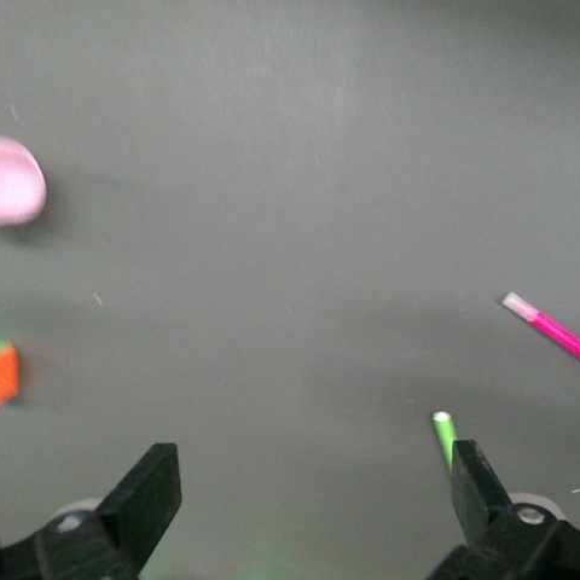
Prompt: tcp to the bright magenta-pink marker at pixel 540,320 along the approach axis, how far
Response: 33.6 centimetres

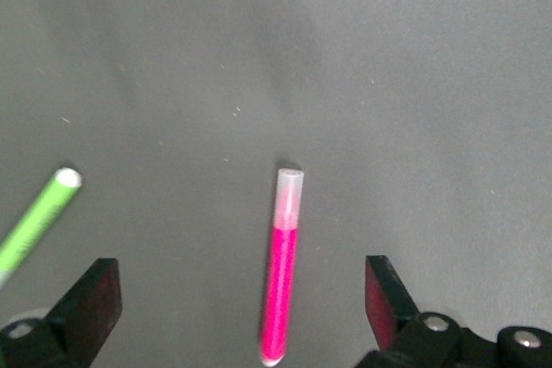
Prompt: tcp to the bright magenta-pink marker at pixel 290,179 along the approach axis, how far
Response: 9.5 centimetres

